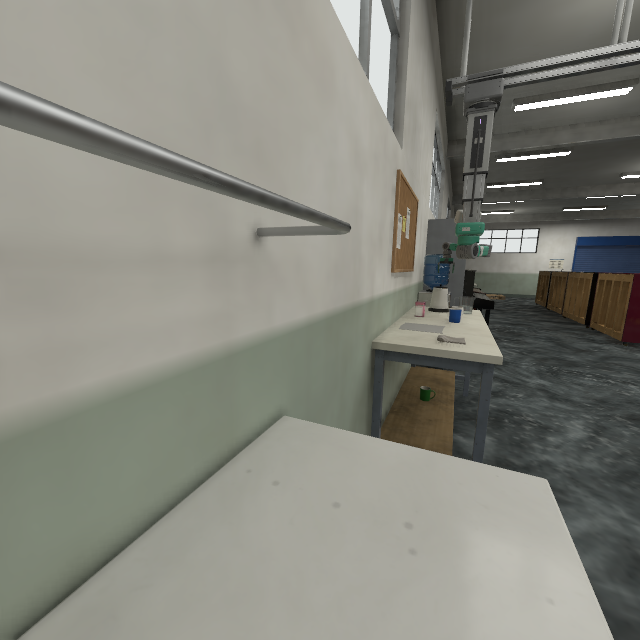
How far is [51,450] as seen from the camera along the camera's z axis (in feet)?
1.101

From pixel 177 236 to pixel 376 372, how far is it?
1359 mm

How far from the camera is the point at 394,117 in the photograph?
191.4 centimetres

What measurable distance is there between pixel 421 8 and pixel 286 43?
2210 millimetres

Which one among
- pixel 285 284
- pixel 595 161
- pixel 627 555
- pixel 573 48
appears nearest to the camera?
pixel 285 284

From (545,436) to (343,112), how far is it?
260.6 cm

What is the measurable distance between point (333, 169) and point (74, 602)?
105.7 centimetres

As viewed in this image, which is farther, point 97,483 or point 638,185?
point 638,185

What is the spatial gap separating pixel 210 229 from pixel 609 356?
6.040 metres

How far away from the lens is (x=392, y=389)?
2380mm

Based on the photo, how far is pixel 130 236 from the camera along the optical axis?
0.395m

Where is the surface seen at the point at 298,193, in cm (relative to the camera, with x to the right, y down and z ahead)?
(-5.4, -32.0, 78.1)

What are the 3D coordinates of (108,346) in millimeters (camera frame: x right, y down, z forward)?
(-261, 33, 382)

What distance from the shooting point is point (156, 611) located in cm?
34.5

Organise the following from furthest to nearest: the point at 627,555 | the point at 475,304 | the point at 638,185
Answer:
the point at 638,185, the point at 475,304, the point at 627,555

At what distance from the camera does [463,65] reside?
1.991m

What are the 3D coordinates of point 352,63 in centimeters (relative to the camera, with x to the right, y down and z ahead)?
(10.9, -86.2, 103.8)

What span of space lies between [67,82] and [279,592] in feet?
2.004

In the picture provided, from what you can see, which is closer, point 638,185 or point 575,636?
point 575,636

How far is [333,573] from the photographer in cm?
39.2

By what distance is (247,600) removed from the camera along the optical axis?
359 mm

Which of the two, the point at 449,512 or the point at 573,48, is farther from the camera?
the point at 573,48

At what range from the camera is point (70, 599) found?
0.356 m
